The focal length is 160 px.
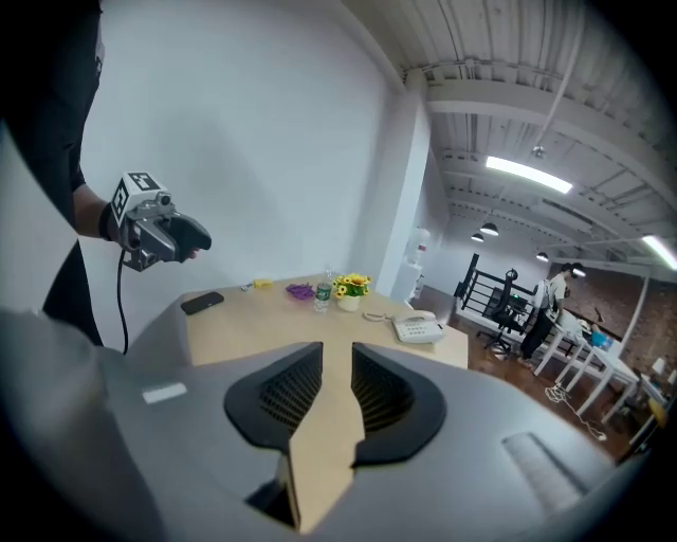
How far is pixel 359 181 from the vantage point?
114.2cm

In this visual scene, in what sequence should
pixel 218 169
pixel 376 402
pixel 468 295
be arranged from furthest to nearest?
1. pixel 468 295
2. pixel 218 169
3. pixel 376 402

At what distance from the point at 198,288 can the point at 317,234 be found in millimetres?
737

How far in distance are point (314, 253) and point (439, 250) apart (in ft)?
17.697

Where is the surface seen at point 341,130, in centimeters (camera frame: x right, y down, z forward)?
(0.9, -86.7, 84.2)

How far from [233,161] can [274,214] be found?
0.314 meters

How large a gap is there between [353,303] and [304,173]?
735 millimetres

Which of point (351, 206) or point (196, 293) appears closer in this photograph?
point (196, 293)

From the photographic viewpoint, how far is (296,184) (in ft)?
2.585

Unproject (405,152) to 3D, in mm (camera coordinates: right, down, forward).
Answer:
(556, -958, 1128)

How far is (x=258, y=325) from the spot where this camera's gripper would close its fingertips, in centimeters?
52.0

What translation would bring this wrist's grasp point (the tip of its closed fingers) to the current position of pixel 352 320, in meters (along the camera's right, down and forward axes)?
(0.065, 0.185, 0.579)

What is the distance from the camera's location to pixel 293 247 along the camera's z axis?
3.021 ft

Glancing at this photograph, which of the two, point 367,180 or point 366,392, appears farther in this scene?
point 367,180

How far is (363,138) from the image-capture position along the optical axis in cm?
100.3

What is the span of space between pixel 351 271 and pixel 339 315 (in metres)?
0.830

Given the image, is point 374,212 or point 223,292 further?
point 374,212

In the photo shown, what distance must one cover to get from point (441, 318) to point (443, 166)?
9.679 ft

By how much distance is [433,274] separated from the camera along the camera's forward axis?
16.977 ft

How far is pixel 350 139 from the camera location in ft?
3.026

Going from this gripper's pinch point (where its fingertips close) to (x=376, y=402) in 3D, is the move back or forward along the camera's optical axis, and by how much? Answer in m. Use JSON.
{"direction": "back", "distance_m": 0.029}

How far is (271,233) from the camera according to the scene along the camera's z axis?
2.570 ft

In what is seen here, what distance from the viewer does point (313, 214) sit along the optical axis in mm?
946

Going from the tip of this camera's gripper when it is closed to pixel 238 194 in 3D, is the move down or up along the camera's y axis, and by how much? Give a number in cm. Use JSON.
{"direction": "up", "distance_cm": 36.7}

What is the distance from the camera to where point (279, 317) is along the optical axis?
59.2 cm

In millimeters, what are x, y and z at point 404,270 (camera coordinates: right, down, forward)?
(796, 50, 1882)

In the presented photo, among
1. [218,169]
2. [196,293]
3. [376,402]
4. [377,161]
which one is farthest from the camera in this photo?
[377,161]
